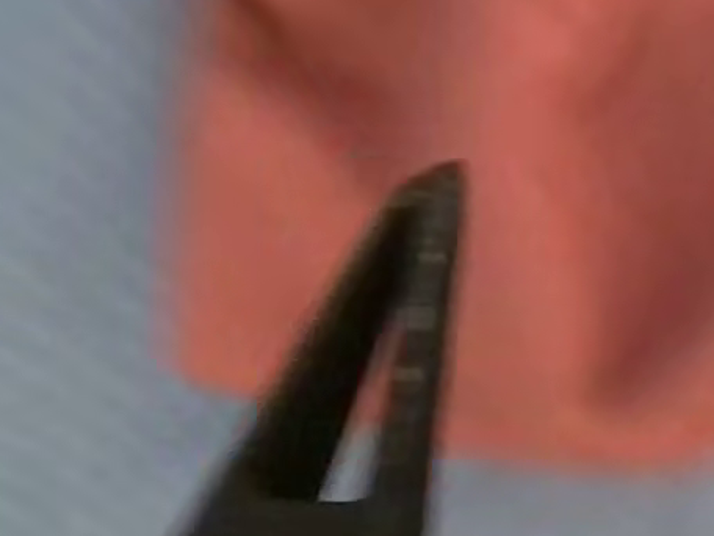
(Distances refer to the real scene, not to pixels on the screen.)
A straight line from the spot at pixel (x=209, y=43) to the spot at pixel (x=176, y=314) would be 59 millimeters long.
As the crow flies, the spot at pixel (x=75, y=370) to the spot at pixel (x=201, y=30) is 76 millimeters.
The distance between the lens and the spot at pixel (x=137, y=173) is 222 millimeters.
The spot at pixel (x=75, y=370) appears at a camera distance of 230 millimeters.
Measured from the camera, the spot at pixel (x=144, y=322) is 230 millimeters away.
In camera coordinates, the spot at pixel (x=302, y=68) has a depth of 209 millimeters.
